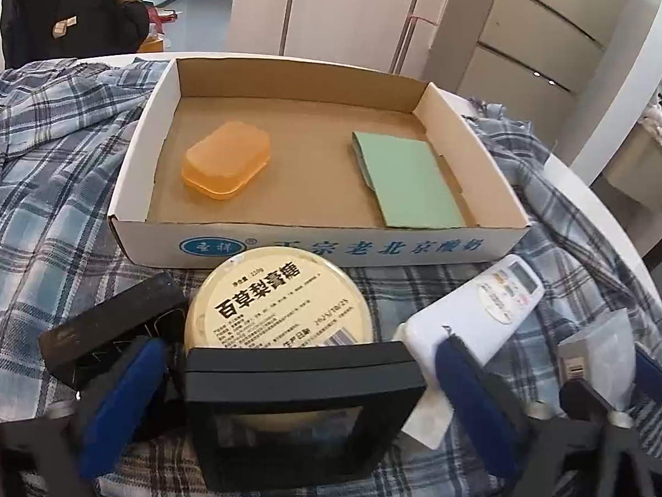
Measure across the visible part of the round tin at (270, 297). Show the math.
True size: about 6.3 cm
Opposite edges: (193, 299), (361, 296)
Apparent size = sqrt((361 - 193)^2 + (299 - 296)^2) = 168 px
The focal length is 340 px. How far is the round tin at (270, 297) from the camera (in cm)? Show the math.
Depth = focal length * true size / apparent size = 340 * 6.3 / 168 = 12.8 cm
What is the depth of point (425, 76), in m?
1.36
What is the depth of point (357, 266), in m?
0.18
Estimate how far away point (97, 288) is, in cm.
15.4
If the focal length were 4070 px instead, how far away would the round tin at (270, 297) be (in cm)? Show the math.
Depth = focal length * true size / apparent size = 4070 * 6.3 / 168 = 152.6 cm
